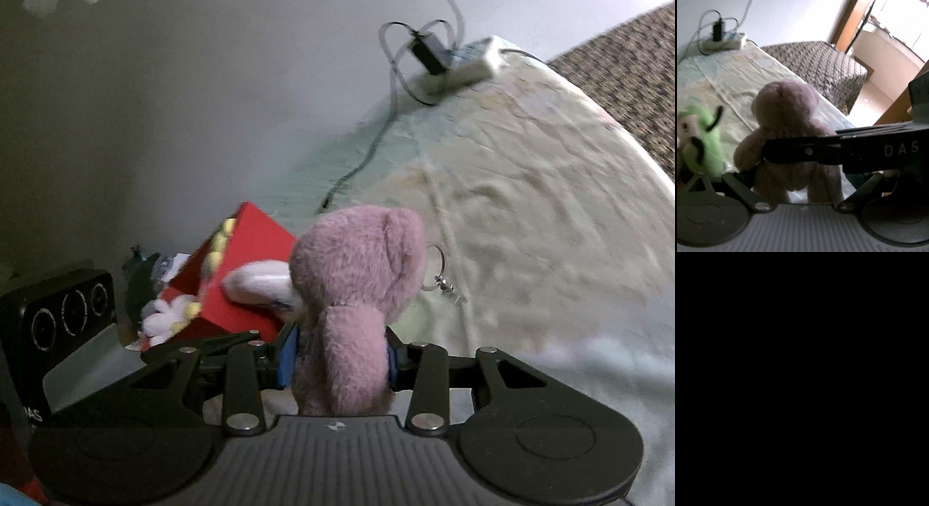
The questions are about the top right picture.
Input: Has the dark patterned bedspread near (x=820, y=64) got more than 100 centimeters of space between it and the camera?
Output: no
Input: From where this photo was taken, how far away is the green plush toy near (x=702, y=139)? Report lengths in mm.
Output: 149 millimeters from the camera.
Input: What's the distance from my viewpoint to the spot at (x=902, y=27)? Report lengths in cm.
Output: Somewhere near 140.9 centimeters.
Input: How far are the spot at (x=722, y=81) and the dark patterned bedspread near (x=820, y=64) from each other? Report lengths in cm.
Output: It's about 58.9 centimeters.
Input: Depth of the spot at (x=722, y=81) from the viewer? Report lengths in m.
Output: Estimated at 0.302 meters.
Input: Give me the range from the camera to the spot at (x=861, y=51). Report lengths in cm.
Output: 204.8 centimeters or so.
